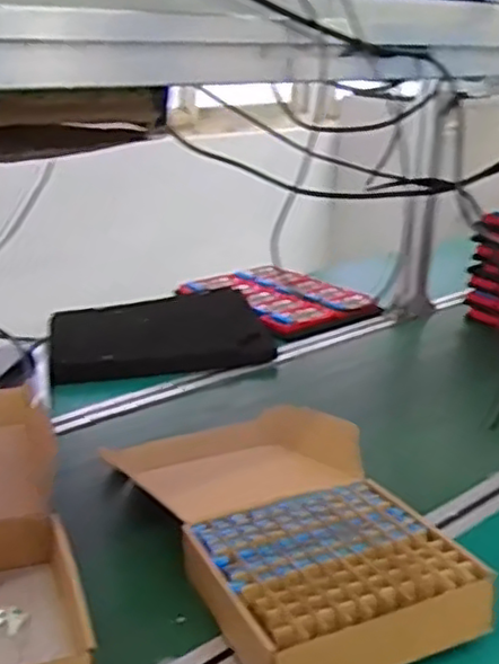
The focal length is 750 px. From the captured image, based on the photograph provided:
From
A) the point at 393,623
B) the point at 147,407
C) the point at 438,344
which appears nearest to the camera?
the point at 393,623

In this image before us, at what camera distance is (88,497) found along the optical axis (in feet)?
2.751

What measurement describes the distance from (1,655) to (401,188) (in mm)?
633

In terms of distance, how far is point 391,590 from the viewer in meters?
0.574

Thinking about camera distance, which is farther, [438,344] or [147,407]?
[438,344]

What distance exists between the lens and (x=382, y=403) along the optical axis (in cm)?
123.2

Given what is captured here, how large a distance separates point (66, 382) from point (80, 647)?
0.579 meters

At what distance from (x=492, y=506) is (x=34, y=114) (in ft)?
2.041

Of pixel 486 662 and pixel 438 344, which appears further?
pixel 438 344

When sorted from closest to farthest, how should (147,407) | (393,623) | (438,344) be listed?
1. (393,623)
2. (147,407)
3. (438,344)

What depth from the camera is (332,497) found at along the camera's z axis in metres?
0.722

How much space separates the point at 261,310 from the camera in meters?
1.323

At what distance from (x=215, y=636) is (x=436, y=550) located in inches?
7.89

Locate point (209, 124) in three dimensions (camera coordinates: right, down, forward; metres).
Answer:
(-0.153, -0.777, 2.846)

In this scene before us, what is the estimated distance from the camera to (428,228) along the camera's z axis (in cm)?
135.6

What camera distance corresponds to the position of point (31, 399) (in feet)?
2.842

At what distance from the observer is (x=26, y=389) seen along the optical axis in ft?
2.875

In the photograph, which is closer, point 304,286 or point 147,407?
point 147,407

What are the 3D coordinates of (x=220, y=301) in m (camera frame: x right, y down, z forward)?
(-0.052, -0.052, 1.331)

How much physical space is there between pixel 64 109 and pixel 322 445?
463 millimetres

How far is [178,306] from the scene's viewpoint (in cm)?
133.5

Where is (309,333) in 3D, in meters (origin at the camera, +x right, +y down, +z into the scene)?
(0.102, 0.004, 1.274)

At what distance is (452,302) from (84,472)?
0.827m
